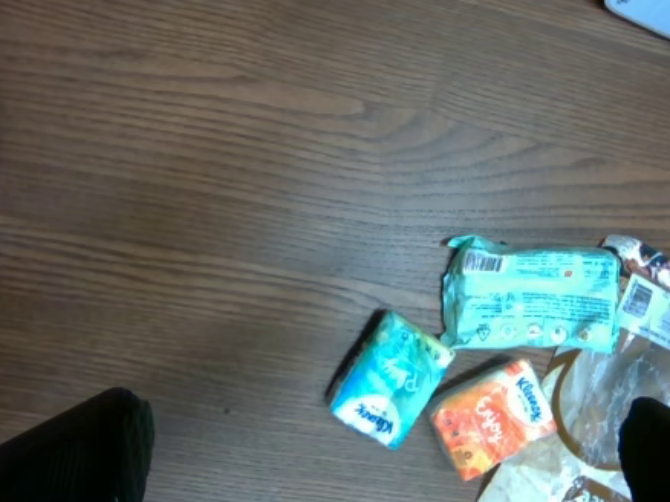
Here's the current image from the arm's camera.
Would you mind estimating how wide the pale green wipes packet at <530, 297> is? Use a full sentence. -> A grasp on the pale green wipes packet at <530, 297> requires a jaw opening of about 6.4 cm.
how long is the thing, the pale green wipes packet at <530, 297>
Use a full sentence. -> Physically, the pale green wipes packet at <530, 297> is about 11.5 cm in length.
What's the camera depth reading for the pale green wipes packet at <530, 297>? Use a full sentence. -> Relative to the camera, the pale green wipes packet at <530, 297> sits at a depth of 33.1 cm.
